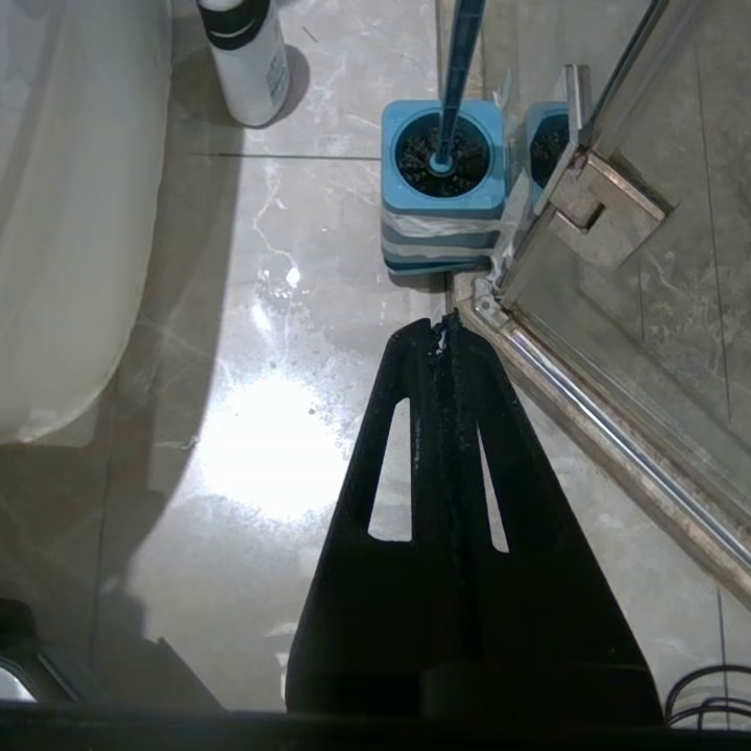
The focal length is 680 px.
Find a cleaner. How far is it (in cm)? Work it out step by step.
Pixel: (245, 56)
Edge pixels: (216, 67), (285, 50)
Apparent span = sqrt((285 - 216)**2 + (67 - 50)**2) = 71 px
Actual span ~ 6.4 cm
Distance = focal length * actual span / apparent span = 680 * 6.4 / 71 = 61.3 cm
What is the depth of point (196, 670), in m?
0.557
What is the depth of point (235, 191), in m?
0.650
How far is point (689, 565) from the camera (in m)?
0.566
